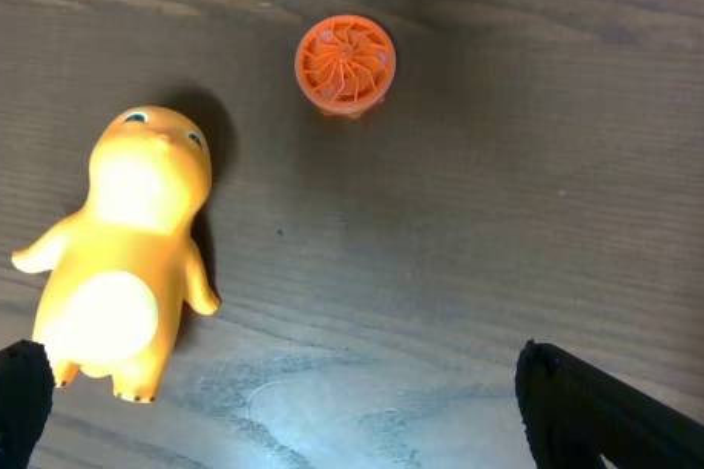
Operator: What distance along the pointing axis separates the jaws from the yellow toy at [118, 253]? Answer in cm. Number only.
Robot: 12.1
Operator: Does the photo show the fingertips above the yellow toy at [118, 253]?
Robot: no
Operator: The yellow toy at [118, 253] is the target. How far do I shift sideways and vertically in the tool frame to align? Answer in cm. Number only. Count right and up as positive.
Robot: (-7.2, -5.2)
